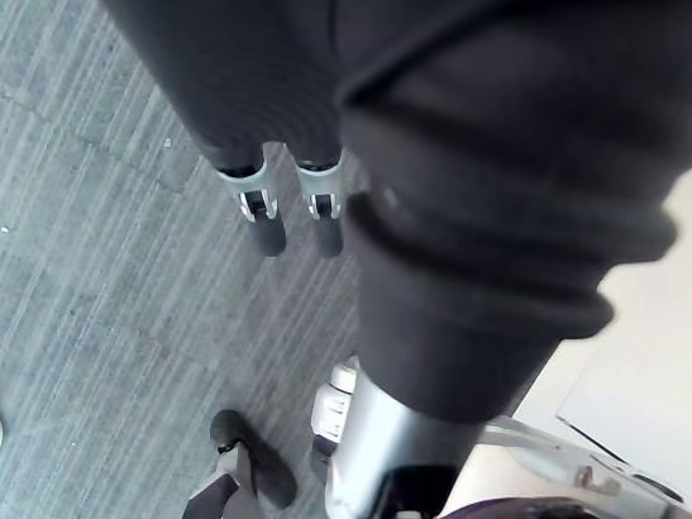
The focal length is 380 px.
Depth to the spot at pixel 653,323, please.
1: 0.43 m 2: 0.29 m

1

Depth reading at the spot at pixel 568,42? Round it.

0.04 m

Can you tell how far the spot at pixel 166,155 is from the camera?
1: 0.33 m 2: 0.57 m

2

How far from the camera would you say the spot at pixel 177,100 is?
1: 0.03 m 2: 0.14 m 3: 0.08 m 4: 0.05 m

3

Could you check if the spot at pixel 595,272 is closer to the camera than 0.1 m?
1: Yes 2: No

1

